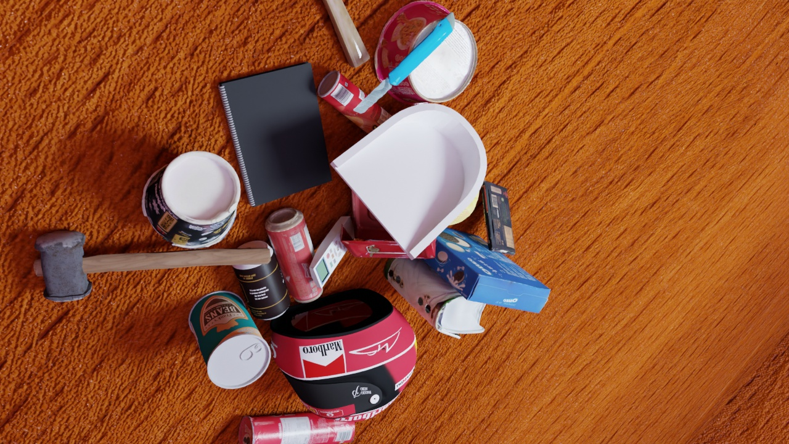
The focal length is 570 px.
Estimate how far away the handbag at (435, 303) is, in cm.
110.3
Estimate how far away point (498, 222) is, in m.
1.159
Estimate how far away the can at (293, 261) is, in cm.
98.9
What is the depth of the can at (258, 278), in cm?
97.3
